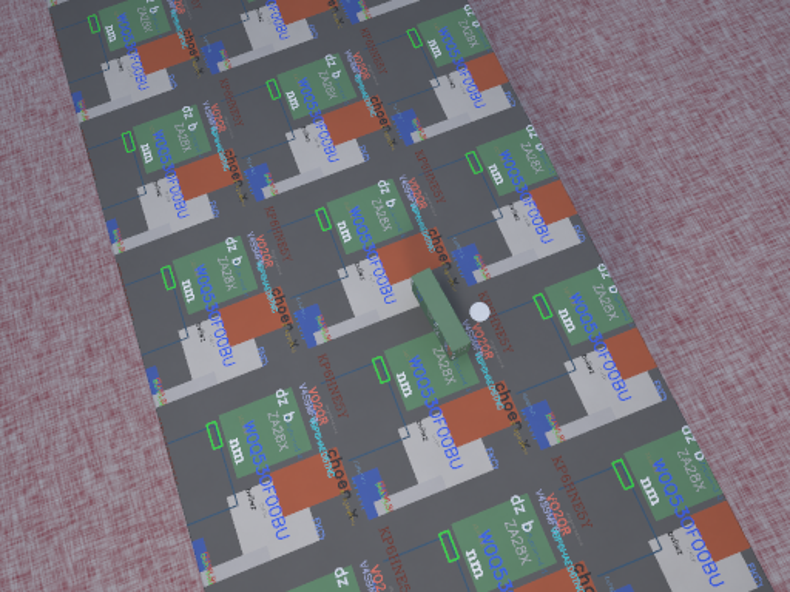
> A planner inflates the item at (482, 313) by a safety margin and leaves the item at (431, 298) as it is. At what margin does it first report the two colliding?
~24 mm
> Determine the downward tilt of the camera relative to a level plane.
~74 degrees
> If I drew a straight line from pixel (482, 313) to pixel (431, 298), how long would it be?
~86 mm
